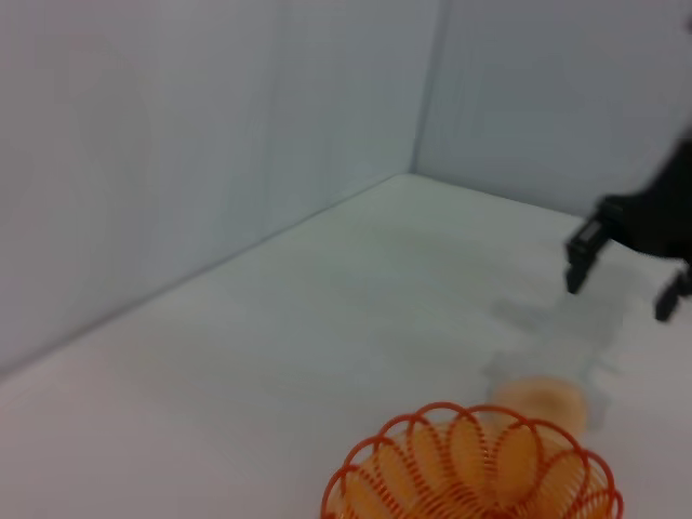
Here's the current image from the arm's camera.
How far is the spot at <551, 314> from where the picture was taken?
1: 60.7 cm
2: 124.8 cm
1: 60.7 cm
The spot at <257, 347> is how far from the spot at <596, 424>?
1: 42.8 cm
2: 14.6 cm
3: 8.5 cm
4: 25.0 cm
4: 25.0 cm
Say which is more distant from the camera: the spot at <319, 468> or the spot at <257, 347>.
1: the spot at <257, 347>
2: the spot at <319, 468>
1: the spot at <257, 347>
